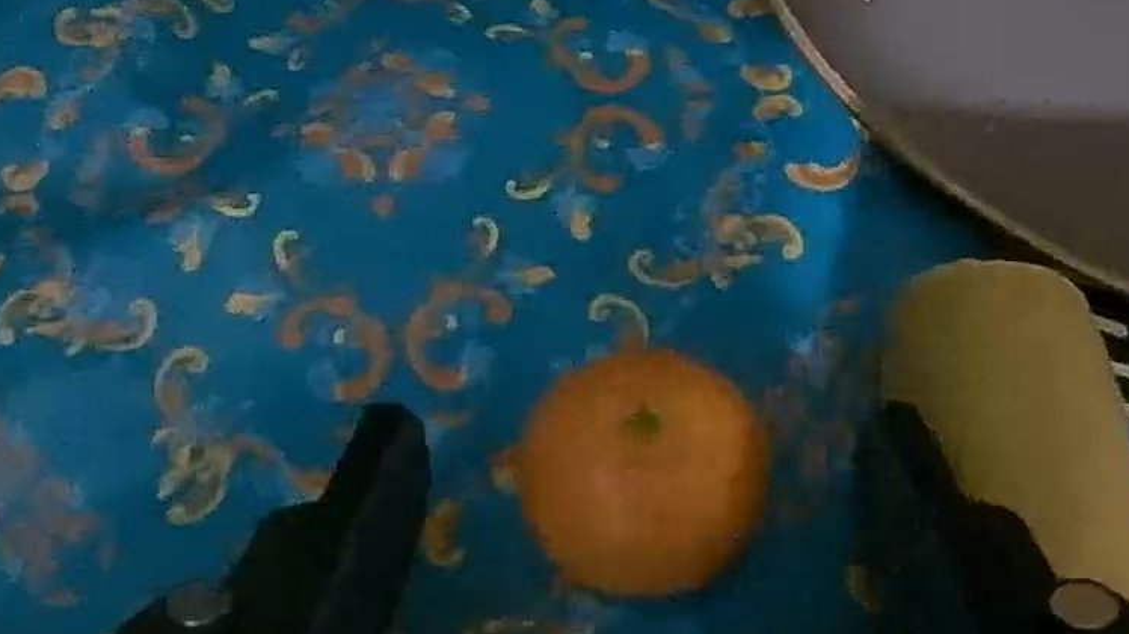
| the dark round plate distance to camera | 20.3 cm |
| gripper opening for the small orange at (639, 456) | 3.3 cm |
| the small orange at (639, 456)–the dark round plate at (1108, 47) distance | 16.1 cm |
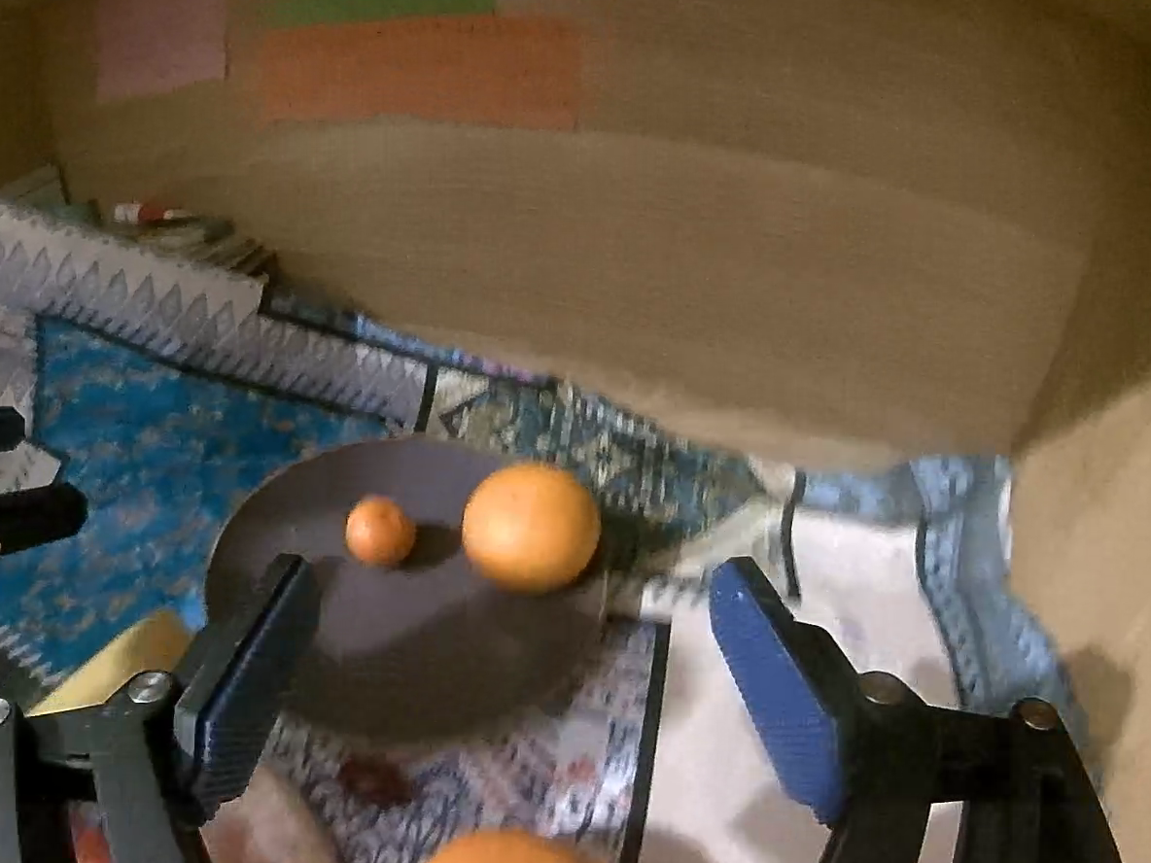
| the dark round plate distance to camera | 25.1 cm |
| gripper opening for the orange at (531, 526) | 6.3 cm |
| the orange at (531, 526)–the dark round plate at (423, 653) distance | 7.5 cm |
